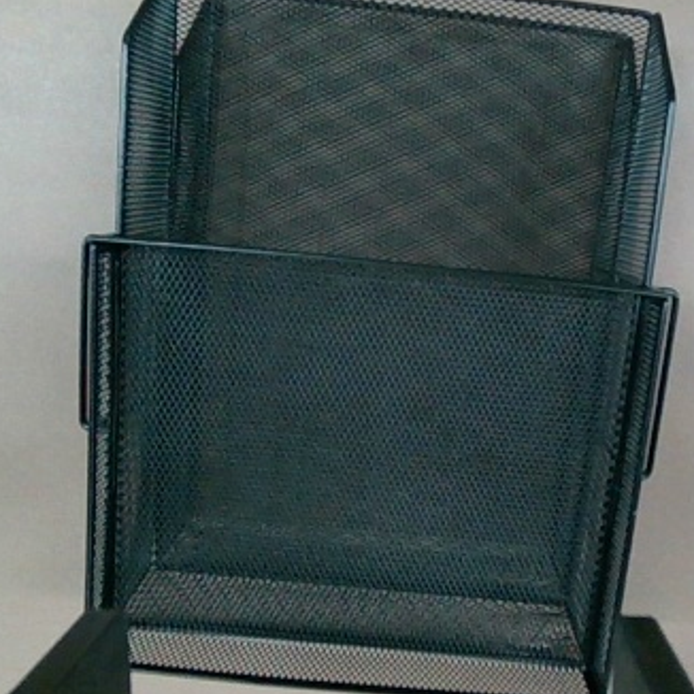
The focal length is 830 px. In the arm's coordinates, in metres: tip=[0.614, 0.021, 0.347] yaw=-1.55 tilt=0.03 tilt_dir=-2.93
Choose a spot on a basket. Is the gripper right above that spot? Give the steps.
Basket: at (369, 469)
Where the gripper would land: (406, 350)
Gap right in the image ≈ -0.025 m
Gap up in the image ≈ -0.073 m
Image right, in the arm's axes = (cos(yaw), sin(yaw)) = (cos(-1.55), sin(-1.55)) = (0.021, -1.000)
Image up, in the arm's axes = (-sin(yaw), cos(yaw)) = (1.000, 0.021)
Move = gap right × image right + gap up × image up = -0.025 × (0.021, -1.000) + (-0.073) × (1.000, 0.021) = (-0.074, 0.023) m
New position = tip + move = (0.614, 0.021) + (-0.074, 0.023) = (0.540, 0.044) m
Length of the move = √((-0.074)² + 0.023²) = 0.077 m
Lined up (within 0.02 m)? 0.077 ≥ 0.02, so no
